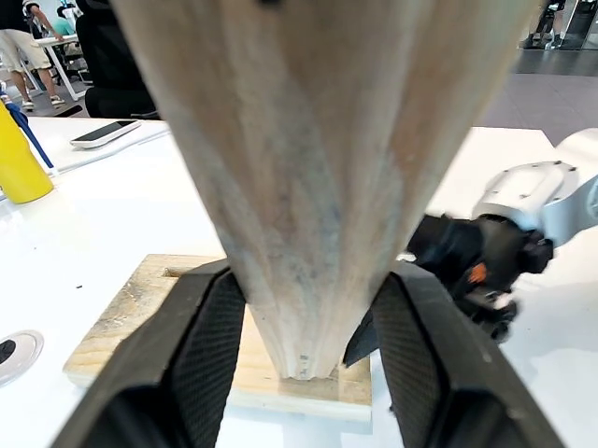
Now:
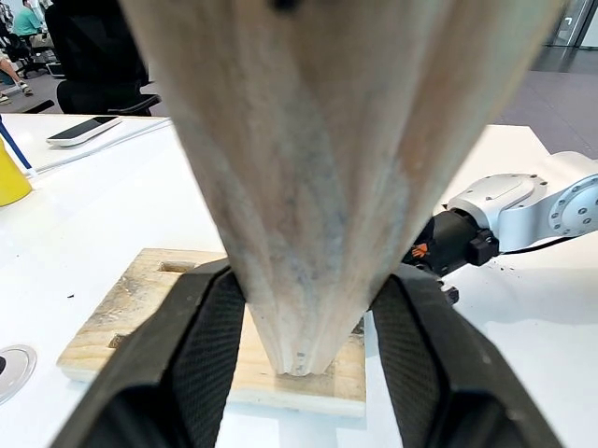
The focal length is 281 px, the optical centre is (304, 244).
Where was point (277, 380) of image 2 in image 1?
[282, 384]
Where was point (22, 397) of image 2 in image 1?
[28, 388]
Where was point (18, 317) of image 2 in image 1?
[30, 310]
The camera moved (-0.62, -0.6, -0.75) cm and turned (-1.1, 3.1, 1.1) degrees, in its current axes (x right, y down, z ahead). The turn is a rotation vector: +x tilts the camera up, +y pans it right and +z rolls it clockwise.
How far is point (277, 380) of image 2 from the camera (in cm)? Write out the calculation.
In image 1: (282, 384)
Lens distortion: small
Corrected for the turn = (282, 384) rotated by (1.1, -3.1, -1.1) degrees = (270, 379)
Shift in x = 270 - 277 = -7 px, too small to triangulate
Depth by eye ~ 19.6 cm
